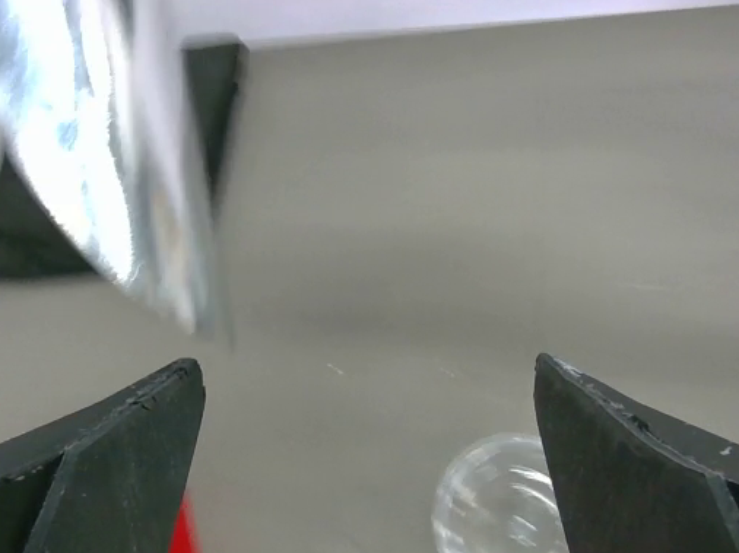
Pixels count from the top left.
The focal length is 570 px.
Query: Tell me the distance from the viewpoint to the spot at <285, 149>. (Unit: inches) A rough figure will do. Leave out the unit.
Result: 21
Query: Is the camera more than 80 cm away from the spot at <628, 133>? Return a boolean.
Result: false
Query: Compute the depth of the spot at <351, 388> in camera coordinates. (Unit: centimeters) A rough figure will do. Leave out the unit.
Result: 42
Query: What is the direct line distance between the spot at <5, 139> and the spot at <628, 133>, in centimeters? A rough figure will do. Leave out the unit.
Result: 58
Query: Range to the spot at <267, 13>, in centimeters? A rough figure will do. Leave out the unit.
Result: 62
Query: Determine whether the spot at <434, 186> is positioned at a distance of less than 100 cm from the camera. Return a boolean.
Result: true
